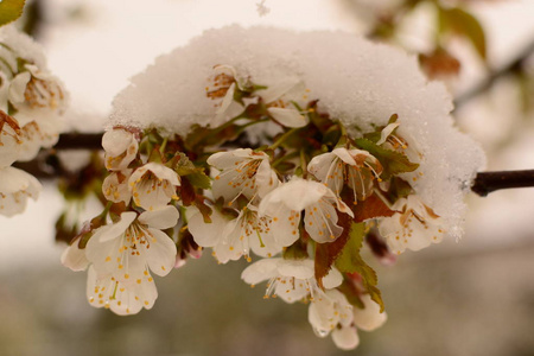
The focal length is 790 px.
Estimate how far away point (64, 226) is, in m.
0.324
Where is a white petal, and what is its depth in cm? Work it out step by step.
Pixel: (160, 253)
Opposite edges: (156, 229), (163, 274)
Apparent size = √((163 - 156)² + (274 - 229)²) = 46 px
Physical size ≈ 1.4 cm
Distance from the camera = focal length × physical size / apparent size = 790 × 1.4 / 46 = 24.0 cm
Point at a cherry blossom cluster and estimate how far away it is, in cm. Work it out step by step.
Pixel: (258, 204)
Opposite edges: (87, 222), (425, 204)
Apparent size = √((425 - 87)² + (222 - 204)²) = 338 px
Physical size ≈ 10.4 cm
Distance from the camera = focal length × physical size / apparent size = 790 × 10.4 / 338 = 24.3 cm
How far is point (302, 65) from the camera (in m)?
0.279
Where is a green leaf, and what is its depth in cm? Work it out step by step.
Pixel: (358, 264)
Opposite edges: (350, 227), (381, 311)
Apparent size = √((381 - 350)² + (311 - 227)²) = 90 px
Physical size ≈ 2.7 cm
Distance from the camera = focal length × physical size / apparent size = 790 × 2.7 / 90 = 23.7 cm
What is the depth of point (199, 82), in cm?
27.2
